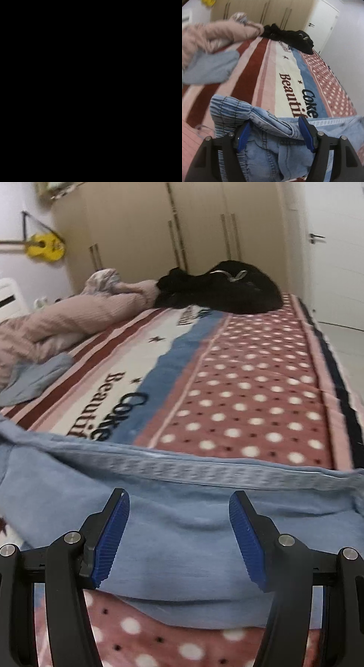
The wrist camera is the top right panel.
(1) Find the distance between the blanket at (287, 78) and the camera. Measure in m.
Solution: About 0.39 metres
(2) i need the depth for the spot at pixel (282, 22)
Measure in m.
Solution: About 1.35 metres
(3) What depth does the camera see the spot at pixel (240, 138) at (m)?
Solution: About 0.07 metres
(4) what is distance of the spot at pixel (346, 73) to the camera
Measure in m.
Solution: About 1.41 metres
(5) how far is it the spot at pixel (346, 73) to the blanket at (287, 78)
Measure in m.
Solution: About 1.94 metres
(6) the camera and the spot at pixel (330, 45) less than 1.2 metres apart?
Solution: No
